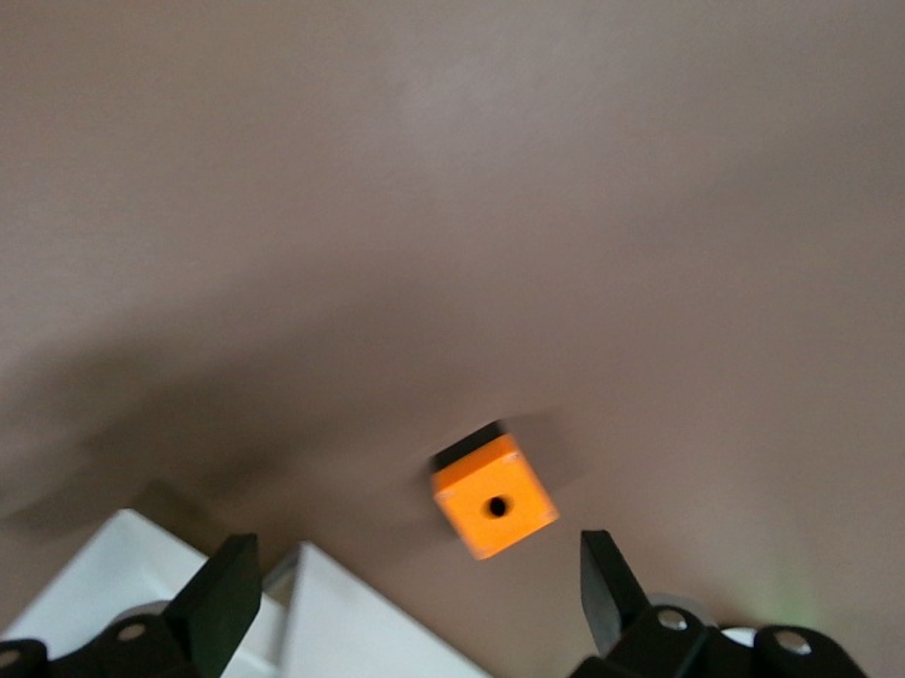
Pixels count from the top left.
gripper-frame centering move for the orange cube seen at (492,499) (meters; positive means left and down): -0.04, 0.11
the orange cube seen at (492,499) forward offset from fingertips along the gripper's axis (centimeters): 29
